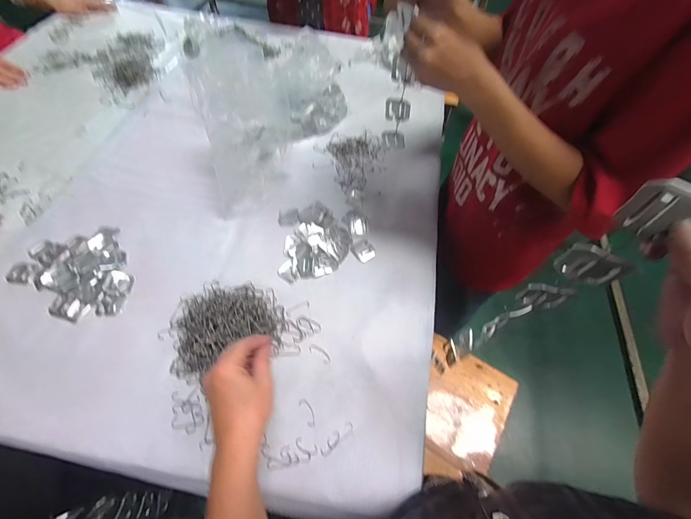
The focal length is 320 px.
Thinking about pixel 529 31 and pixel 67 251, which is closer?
pixel 529 31

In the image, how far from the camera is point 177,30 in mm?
1064

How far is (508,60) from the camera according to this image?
510 mm

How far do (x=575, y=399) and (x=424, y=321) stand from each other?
114.3 cm

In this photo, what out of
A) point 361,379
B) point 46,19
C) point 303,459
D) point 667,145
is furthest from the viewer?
point 46,19

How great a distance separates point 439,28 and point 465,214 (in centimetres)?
31.7

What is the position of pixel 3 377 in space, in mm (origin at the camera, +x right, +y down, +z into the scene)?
(-514, 178, 495)

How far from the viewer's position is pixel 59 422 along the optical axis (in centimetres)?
45.9

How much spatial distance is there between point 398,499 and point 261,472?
0.613ft

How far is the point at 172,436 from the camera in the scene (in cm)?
45.5

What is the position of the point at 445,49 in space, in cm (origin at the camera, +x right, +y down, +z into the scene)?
(11.4, -23.9, 36.9)

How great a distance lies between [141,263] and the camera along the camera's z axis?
606 mm

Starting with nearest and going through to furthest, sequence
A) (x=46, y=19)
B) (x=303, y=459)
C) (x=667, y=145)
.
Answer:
(x=667, y=145)
(x=303, y=459)
(x=46, y=19)

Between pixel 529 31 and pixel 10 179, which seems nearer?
pixel 529 31

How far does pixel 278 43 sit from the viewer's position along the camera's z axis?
1051 mm

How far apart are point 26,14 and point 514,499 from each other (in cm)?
186.8

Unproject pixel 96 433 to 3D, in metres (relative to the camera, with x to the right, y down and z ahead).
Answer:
(-0.345, 0.242, 0.452)

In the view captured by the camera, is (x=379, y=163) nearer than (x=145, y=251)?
No

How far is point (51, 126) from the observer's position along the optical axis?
2.686ft

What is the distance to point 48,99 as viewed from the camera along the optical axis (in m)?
0.89

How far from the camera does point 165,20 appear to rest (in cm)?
111.2

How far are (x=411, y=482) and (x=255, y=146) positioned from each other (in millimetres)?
678

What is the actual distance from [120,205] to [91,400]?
40.7 centimetres
